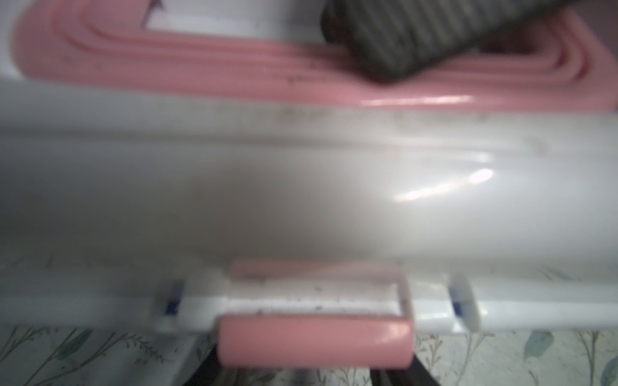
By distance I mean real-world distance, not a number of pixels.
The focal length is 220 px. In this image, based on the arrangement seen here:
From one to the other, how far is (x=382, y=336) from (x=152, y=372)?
0.130 meters

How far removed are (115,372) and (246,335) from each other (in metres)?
0.121

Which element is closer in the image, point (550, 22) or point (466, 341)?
point (550, 22)

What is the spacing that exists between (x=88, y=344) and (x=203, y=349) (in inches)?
2.44

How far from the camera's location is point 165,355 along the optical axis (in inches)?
4.63

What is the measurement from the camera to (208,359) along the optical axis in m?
0.065

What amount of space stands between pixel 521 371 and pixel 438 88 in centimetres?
16.8

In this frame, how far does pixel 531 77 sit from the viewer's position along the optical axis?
0.045 meters

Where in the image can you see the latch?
(314, 337)

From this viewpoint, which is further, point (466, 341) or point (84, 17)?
point (466, 341)

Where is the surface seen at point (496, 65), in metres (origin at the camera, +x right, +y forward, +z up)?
(0.040, 0.046, 0.025)

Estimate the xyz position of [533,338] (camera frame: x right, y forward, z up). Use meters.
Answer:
(0.135, 0.130, -0.082)

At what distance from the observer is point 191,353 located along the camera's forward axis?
0.119 metres

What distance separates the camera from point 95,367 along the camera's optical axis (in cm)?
11.4

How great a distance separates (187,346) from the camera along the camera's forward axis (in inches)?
4.71

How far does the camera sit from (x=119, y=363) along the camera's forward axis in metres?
0.115

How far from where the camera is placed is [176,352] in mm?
118
